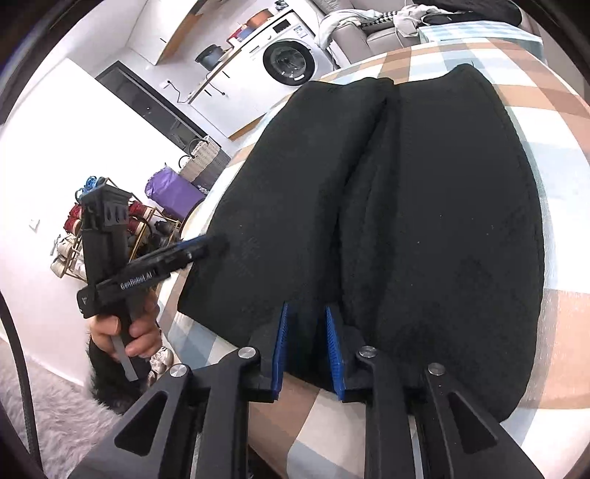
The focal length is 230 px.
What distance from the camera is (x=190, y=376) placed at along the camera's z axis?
64 millimetres

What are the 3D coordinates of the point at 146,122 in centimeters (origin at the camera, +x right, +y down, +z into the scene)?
(-136.8, -115.4, 134.4)

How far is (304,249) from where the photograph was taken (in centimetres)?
14.1

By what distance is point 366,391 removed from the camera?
0.064m

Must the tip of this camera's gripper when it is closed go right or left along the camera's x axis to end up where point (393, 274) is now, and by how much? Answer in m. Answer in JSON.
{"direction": "right", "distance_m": 0.049}

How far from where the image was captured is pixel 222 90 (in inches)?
75.99

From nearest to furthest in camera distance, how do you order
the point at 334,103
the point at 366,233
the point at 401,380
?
the point at 401,380 → the point at 366,233 → the point at 334,103

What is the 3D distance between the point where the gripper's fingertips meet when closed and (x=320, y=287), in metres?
0.020

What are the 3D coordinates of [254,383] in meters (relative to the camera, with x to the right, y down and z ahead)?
(-0.017, 0.043, 0.066)

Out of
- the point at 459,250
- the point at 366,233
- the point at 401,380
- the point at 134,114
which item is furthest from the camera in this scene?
the point at 134,114

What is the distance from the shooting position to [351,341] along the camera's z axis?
3.38 inches

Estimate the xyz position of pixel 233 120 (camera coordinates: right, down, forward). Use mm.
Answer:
(-875, -1682, 2339)

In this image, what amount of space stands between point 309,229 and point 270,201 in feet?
0.165

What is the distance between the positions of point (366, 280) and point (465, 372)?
2.99 inches

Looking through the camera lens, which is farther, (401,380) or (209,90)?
(209,90)

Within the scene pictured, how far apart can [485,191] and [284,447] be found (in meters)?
0.211

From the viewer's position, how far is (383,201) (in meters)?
0.140

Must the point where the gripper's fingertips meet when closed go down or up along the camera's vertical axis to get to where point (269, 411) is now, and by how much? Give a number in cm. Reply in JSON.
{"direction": "down", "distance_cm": 7.6}

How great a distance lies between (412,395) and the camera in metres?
0.062

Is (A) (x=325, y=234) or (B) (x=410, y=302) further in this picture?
(A) (x=325, y=234)

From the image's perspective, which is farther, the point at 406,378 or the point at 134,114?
the point at 134,114

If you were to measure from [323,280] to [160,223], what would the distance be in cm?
170.8

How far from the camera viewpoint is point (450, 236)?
10.8cm

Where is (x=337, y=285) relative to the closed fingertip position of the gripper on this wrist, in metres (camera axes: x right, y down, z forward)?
(0.019, -0.019, 0.004)

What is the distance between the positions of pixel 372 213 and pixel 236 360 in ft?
0.377

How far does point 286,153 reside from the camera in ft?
0.625

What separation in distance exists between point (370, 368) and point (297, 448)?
98mm
